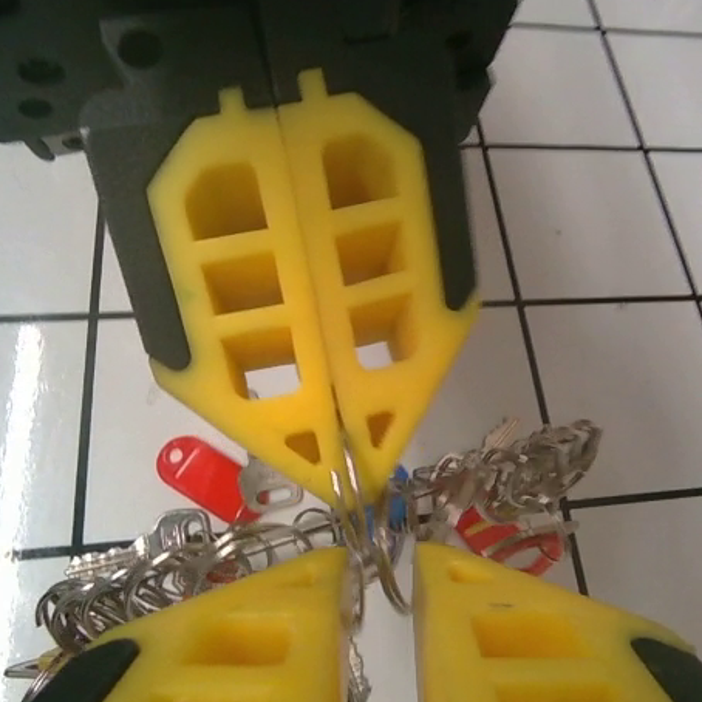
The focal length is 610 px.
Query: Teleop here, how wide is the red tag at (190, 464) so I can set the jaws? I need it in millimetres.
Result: 21 mm
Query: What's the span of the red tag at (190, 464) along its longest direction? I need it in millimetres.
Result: 40 mm
